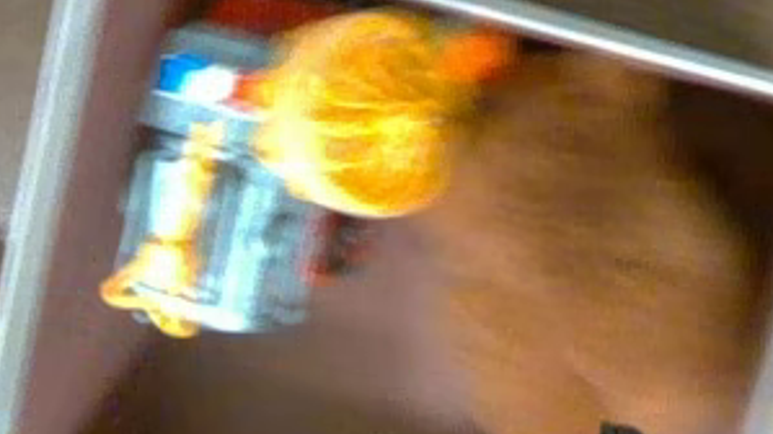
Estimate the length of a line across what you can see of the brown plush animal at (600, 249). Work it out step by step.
Physical span ≈ 7.4 cm
Opposite edges: (448, 316), (716, 200)
Apparent span = √((716 − 448)² + (316 − 200)²) = 292 px
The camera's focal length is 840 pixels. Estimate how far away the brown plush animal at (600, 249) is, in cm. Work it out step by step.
Distance from the camera = focal length × physical span ÷ apparent span = 840 × 7.4 ÷ 292 = 21.3 cm
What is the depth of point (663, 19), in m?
0.269
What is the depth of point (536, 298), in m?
0.199
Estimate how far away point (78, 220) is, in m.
0.230
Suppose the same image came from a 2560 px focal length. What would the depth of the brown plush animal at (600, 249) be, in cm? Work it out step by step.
Distance from the camera = focal length × physical span ÷ apparent span = 2560 × 7.4 ÷ 292 = 64.9 cm
